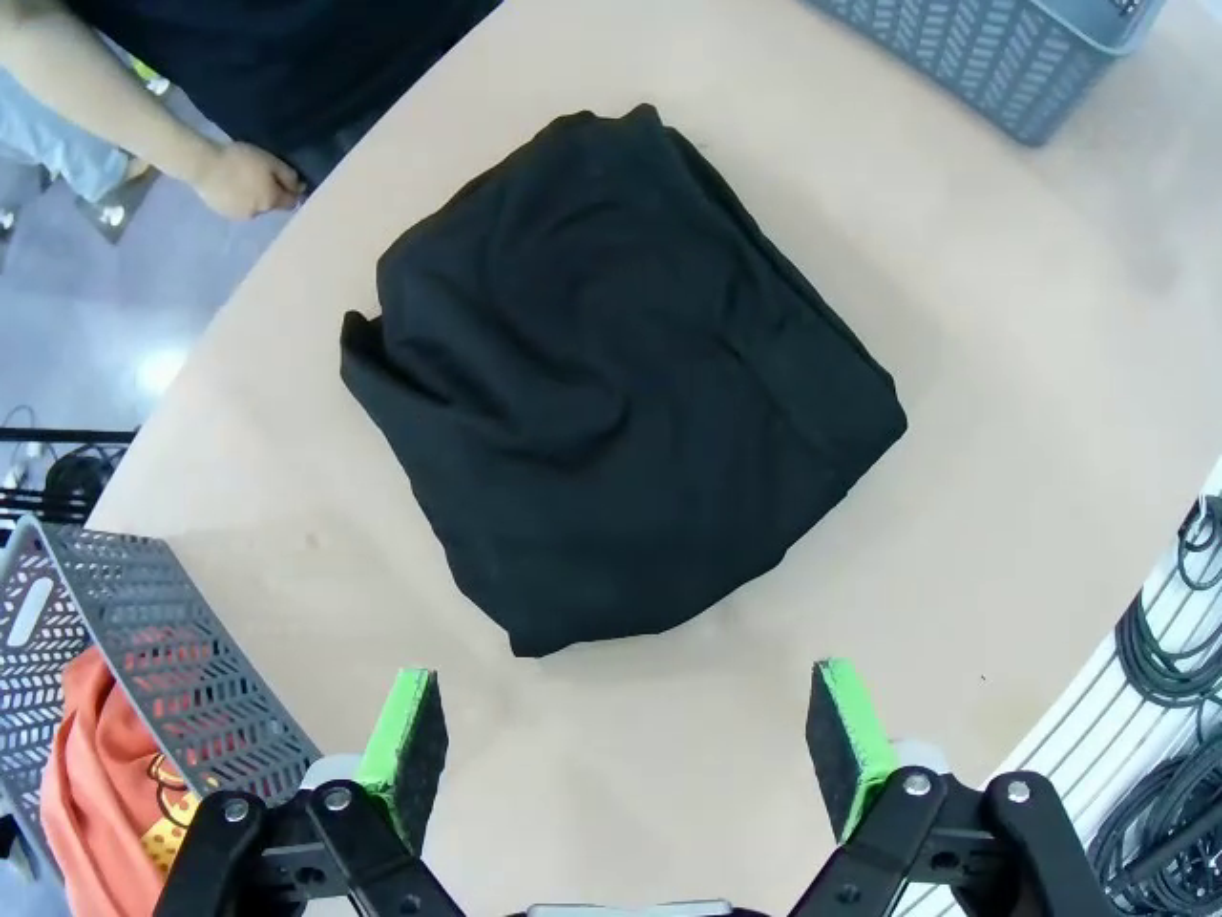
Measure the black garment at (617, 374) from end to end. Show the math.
Actual size ≈ 23.0 cm
Endpoints: (435, 531), (770, 244)
Apparent size = √((770 - 435)² + (531 - 244)²) = 441 px
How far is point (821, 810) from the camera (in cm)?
35.4
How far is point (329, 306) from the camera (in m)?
0.438
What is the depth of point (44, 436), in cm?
110.9
